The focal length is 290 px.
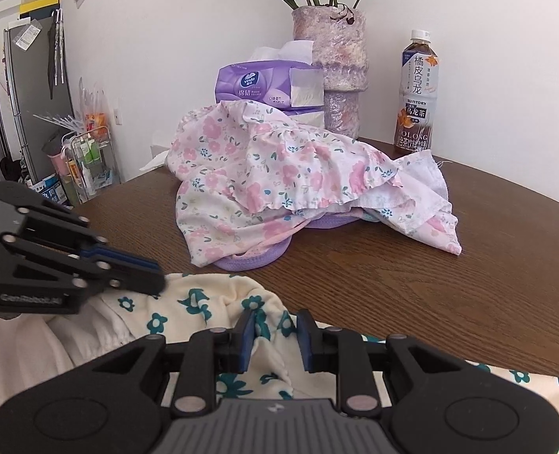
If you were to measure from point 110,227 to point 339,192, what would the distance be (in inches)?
9.52

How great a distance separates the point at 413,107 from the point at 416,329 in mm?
368

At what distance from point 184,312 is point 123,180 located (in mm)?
1718

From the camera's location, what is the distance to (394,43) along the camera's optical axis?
417 millimetres

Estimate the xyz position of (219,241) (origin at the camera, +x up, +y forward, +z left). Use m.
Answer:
(-0.012, 0.242, 0.050)

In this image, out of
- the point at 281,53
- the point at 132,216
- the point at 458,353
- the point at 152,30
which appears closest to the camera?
the point at 458,353

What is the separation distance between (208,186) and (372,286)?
0.171 m

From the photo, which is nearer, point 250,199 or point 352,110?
point 250,199

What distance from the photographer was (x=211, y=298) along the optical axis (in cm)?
16.8

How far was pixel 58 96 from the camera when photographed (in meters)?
1.825

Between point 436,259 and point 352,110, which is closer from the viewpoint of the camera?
point 436,259

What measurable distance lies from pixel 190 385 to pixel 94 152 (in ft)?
5.670

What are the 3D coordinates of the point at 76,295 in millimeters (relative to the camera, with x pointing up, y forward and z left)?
(-34, 125, 107)

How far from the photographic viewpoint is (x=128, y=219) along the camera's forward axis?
0.977ft

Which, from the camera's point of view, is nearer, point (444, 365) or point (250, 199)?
point (444, 365)

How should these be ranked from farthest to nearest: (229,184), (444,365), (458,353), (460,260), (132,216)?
(132,216) → (229,184) → (460,260) → (458,353) → (444,365)

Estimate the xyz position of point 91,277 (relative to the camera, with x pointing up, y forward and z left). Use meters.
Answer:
(-0.028, 0.143, 0.109)

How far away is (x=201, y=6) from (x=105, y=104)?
102.4 centimetres

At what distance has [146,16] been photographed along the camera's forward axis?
2.756 ft

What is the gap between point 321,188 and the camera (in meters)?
0.229

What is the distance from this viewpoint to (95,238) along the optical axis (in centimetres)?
17.2

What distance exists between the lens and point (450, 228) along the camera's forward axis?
0.804ft

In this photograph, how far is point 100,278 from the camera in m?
0.147
